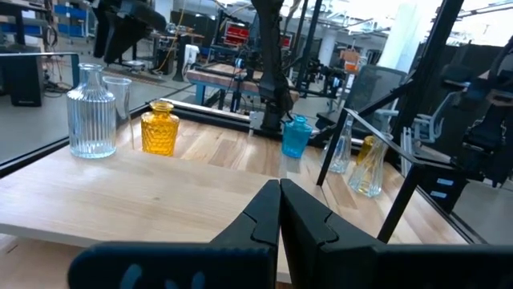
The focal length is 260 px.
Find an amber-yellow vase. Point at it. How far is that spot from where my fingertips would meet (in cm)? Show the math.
Where the fingertips would meet: pixel (282, 192), depth ≈ 11.0 cm
Amber-yellow vase: pixel (159, 121), depth ≈ 49.8 cm
Forward = object depth − fingertip depth = 49.8 − 11.0 = 38.8 cm
Right of the fingertips ≈ -20.0 cm
Down from the fingertips ≈ -6.7 cm
Straight-line distance = √(forward² + right² + down²) = √(38.8² + (-20.0)² + (-6.7)²) = 44.2 cm
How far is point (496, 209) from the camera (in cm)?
291.6
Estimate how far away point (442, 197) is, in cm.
80.9
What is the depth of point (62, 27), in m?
3.861
